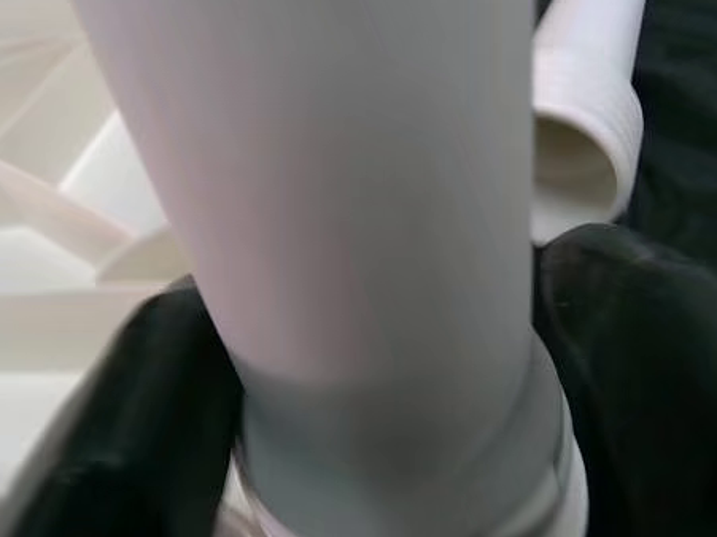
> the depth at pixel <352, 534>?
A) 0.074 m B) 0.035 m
A
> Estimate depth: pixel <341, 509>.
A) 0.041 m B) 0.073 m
B
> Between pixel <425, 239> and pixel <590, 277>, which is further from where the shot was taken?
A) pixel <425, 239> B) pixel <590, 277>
B
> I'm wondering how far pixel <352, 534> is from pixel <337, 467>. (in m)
0.009 m
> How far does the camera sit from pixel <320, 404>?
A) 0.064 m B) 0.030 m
A
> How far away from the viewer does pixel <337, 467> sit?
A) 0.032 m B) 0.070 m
B
